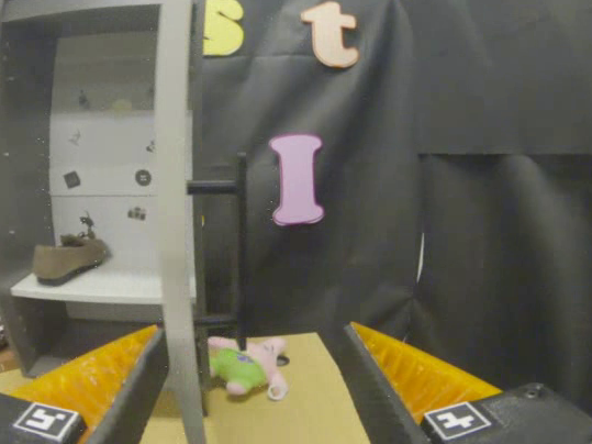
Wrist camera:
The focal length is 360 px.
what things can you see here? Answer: there's a brown shoe on a shelf, a pink and green plush toy, a cabinet with a dark handle, some colorful letters on a black backdrop, and two orange gripper fingers.
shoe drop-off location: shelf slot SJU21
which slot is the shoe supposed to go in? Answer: the shoe should go in shelf slot SJU21.
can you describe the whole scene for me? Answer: a gripper with orange fingers is facing a grey cabinet that has a brown shoe sitting on a white shelf. next to it, a pink and green plush toy lies on a tan surface in front of a black backdrop. a few colorful letters are stuck up on the backdrop.
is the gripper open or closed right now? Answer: the gripper is open, with its two orange fingers spread apart.
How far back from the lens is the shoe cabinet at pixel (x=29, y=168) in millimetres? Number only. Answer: 489
